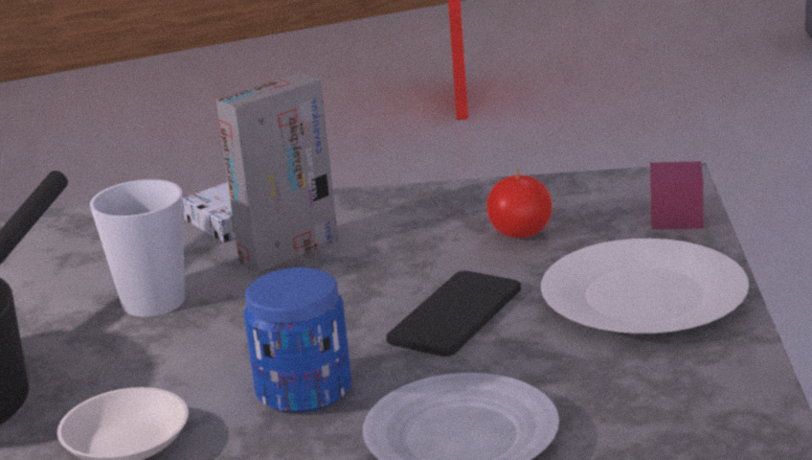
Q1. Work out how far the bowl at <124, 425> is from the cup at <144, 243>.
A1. 0.21m

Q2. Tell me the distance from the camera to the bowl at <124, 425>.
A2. 1.35m

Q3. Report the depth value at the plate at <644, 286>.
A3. 1.50m

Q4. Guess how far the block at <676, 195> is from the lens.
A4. 1.60m

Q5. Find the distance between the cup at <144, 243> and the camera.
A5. 1.49m

